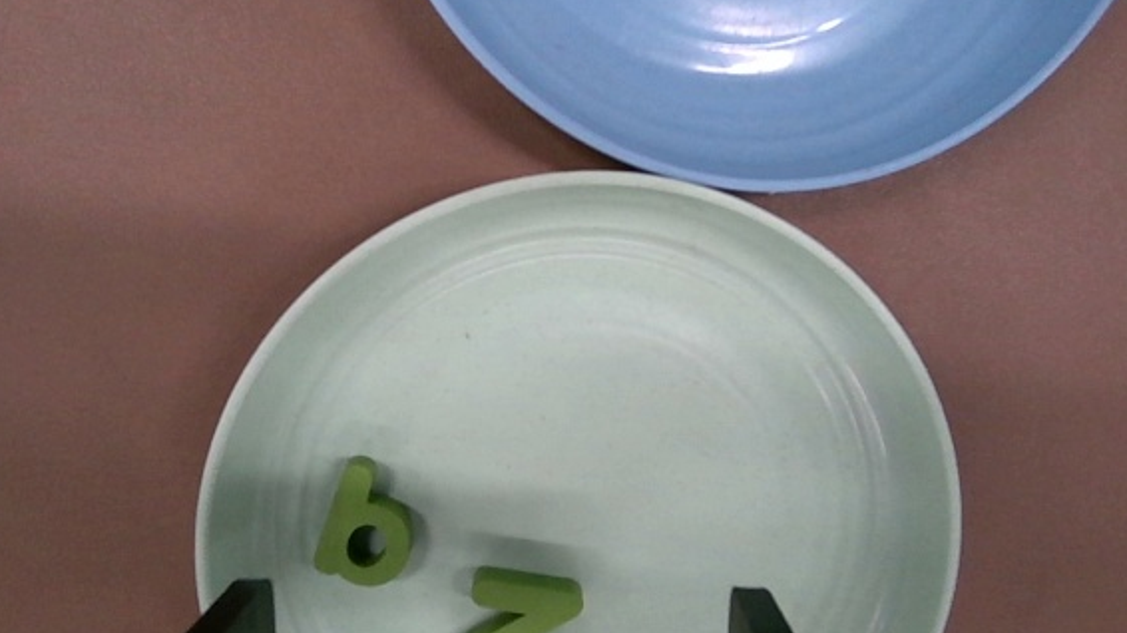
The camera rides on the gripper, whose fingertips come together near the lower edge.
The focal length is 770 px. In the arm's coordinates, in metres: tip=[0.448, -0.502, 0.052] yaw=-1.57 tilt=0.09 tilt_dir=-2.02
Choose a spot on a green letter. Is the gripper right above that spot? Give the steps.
Green letter: pixel (534, 602)
Where the gripper would land: (499, 526)
Offset right in the picture ≈ 0.009 m
Offset up in the picture ≈ -0.019 m
Picture right, in the arm's axes = (cos(yaw), sin(yaw)) = (cos(-1.57), sin(-1.57)) = (0.001, -1.000)
Picture up, in the arm's axes = (-sin(yaw), cos(yaw)) = (1.000, 0.001)
Move = offset right · picture right + offset up · picture up = 0.009 · (0.001, -1.000) + (-0.019) · (1.000, 0.001) = (-0.019, -0.009) m
Target = tip + move = (0.448, -0.502) + (-0.019, -0.009) = (0.429, -0.511) m
Length of the move = √((-0.019)² + (-0.009)²) = 0.021 m
Lined up (within 0.02 m)? 0.021 ≥ 0.02, so no
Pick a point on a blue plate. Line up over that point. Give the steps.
Blue plate: pixel (711, 34)
Where the gripper would land: (499, 526)
Offset right in the picture ≈ 0.060 m
Offset up in the picture ≈ 0.133 m
Picture right, in the arm's axes = (cos(yaw), sin(yaw)) = (cos(-1.57), sin(-1.57)) = (0.001, -1.000)
Picture up, in the arm's axes = (-sin(yaw), cos(yaw)) = (1.000, 0.001)
Move = offset right · picture right + offset up · picture up = 0.060 · (0.001, -1.000) + 0.133 · (1.000, 0.001) = (0.133, -0.060) m
Target = tip + move = (0.448, -0.502) + (0.133, -0.060) = (0.581, -0.562) m
Length of the move = √(0.133² + (-0.060)²) = 0.146 m
Already lined up (within 0.02 m)? 0.146 ≥ 0.02, so no
